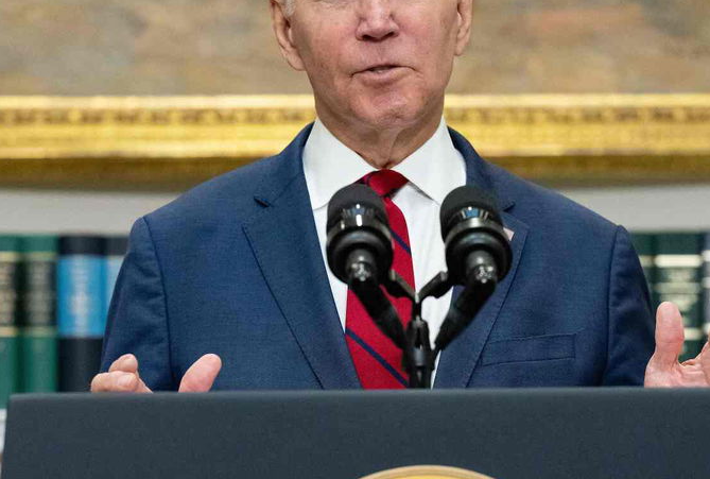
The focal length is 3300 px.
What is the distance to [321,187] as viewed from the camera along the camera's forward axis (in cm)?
441

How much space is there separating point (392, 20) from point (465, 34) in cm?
38

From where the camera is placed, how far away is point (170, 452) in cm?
267

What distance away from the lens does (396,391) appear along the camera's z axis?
2620 millimetres

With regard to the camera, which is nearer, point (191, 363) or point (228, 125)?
point (191, 363)

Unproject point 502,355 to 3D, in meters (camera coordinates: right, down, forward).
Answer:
(0.18, 0.14, 3.97)

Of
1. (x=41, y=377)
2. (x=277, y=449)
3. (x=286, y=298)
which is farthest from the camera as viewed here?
(x=41, y=377)

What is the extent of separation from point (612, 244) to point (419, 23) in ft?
1.28

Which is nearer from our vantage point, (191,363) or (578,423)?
(578,423)

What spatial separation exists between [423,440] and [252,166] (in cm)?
205

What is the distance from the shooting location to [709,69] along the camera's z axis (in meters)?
8.51

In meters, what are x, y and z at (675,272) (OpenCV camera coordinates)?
(0.77, 0.08, 7.97)

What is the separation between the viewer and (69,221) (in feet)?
27.6

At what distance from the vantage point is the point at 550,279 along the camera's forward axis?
4214 millimetres

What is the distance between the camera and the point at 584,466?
262 centimetres

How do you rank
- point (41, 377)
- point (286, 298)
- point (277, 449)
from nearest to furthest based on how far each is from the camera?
point (277, 449) → point (286, 298) → point (41, 377)

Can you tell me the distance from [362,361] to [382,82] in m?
0.46

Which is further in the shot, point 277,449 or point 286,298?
point 286,298

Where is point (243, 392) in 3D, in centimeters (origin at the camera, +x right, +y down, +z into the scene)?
(-9, 12, 268)

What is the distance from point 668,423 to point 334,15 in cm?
178

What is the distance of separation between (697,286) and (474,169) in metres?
3.52

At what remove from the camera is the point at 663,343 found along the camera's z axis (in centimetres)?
352

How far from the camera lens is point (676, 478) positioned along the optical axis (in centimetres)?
263
